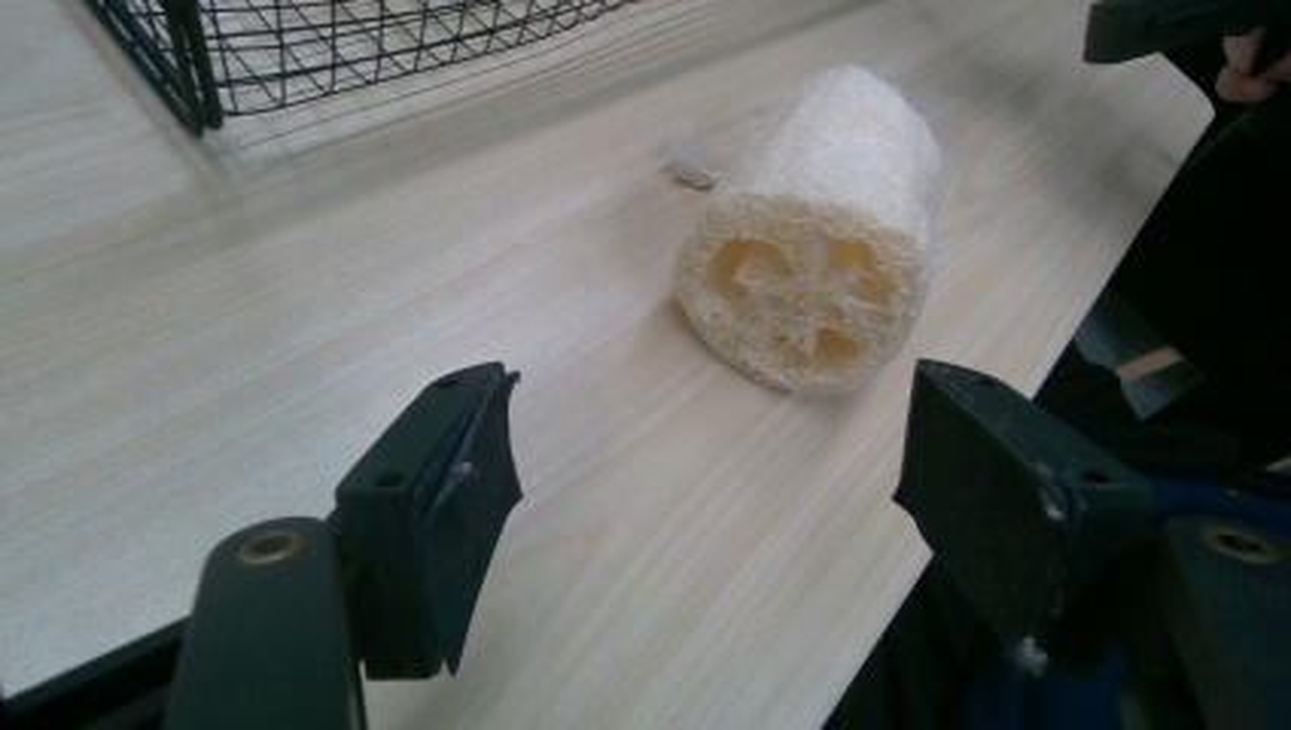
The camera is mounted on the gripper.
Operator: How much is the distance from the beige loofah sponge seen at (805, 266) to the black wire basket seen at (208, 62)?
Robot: approximately 14.8 centimeters
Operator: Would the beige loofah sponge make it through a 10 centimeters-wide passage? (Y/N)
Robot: Y
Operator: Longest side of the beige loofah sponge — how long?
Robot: approximately 9.1 centimeters
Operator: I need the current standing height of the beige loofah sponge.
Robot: approximately 6.6 centimeters
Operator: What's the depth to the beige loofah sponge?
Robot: approximately 16.1 centimeters
